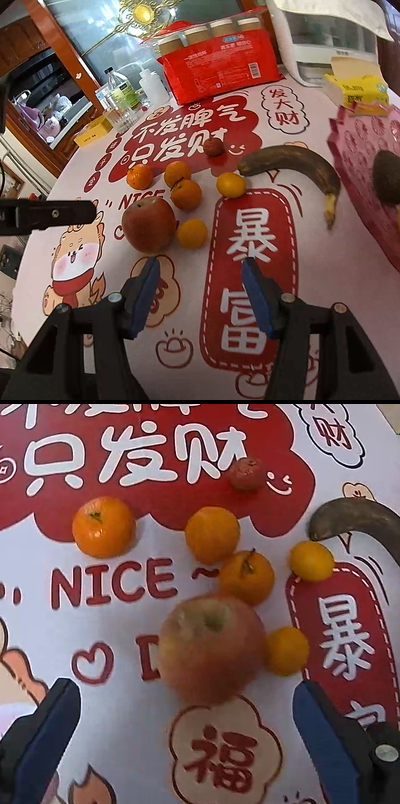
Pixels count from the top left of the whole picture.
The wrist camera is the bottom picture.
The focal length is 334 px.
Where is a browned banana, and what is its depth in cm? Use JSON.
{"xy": [380, 534], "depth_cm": 26.7}
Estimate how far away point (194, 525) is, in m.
0.226
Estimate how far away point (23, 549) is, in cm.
23.8
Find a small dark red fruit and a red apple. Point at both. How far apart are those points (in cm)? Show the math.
Small dark red fruit: at (245, 474), depth ≈ 25.7 cm
Red apple: at (212, 647), depth ≈ 17.6 cm
Offset across the image ≈ 13.2 cm
Depth offset = 25.7 - 17.6 = 8.1 cm
Distance = √(offset across the image² + depth offset²) = √(13.2² + 8.1²) = 15.5 cm
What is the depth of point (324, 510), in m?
0.256
